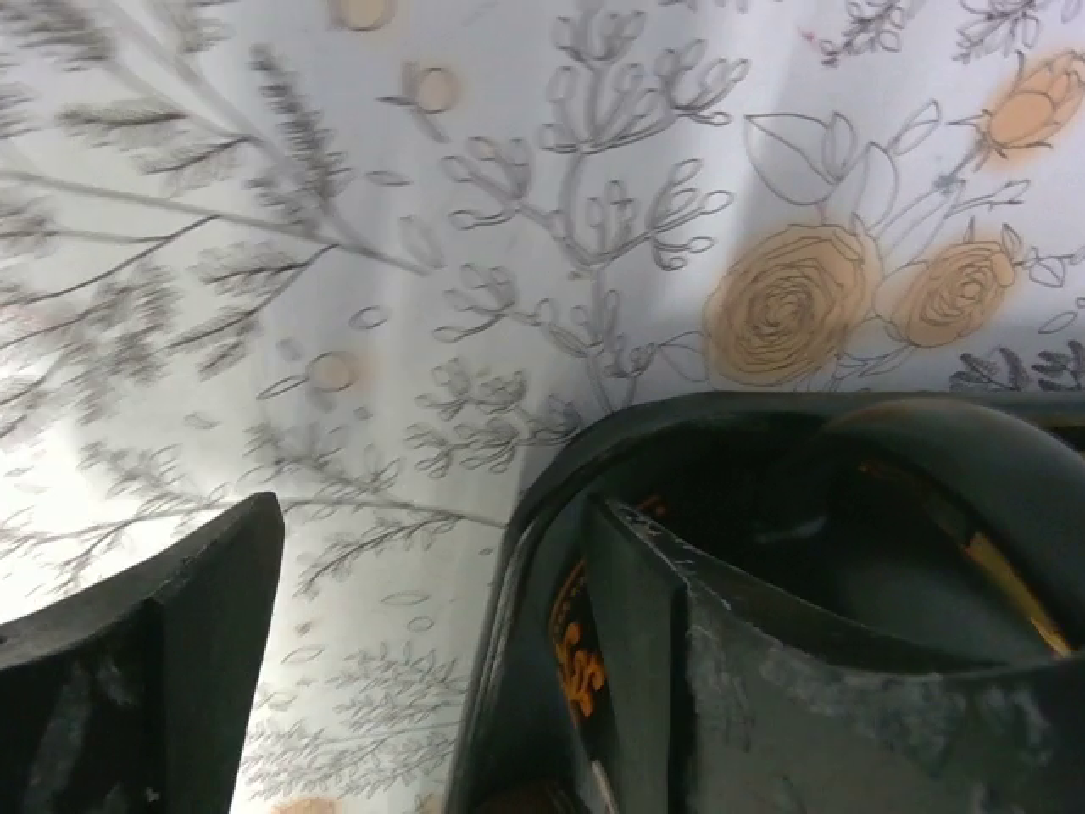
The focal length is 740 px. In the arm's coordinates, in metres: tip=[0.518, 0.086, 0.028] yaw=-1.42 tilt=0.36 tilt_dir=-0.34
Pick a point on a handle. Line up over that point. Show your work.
Handle: pixel (1063, 524)
Spot straight below the gripper: (420, 467)
Offset right in the picture ≈ 0.067 m
Offset up in the picture ≈ 0.036 m (as if seen from straight overhead; perspective puts the point's pixel below the landing spot)
Picture right, in the arm's axes = (cos(yaw), sin(yaw)) = (cos(-1.42), sin(-1.42)) = (0.150, -0.989)
Picture up, in the arm's axes = (-sin(yaw), cos(yaw)) = (0.989, 0.150)
Move = offset right × picture right + offset up × picture up = 0.067 × (0.150, -0.989) + 0.036 × (0.989, 0.150) = (0.046, -0.061) m
Target = tip + move = (0.518, 0.086) + (0.046, -0.061) = (0.564, 0.025) m
Distance to move = √(0.046² + (-0.061)²) = 0.076 m
Already lined up (within 0.02 m)? 0.076 ≥ 0.02, so no
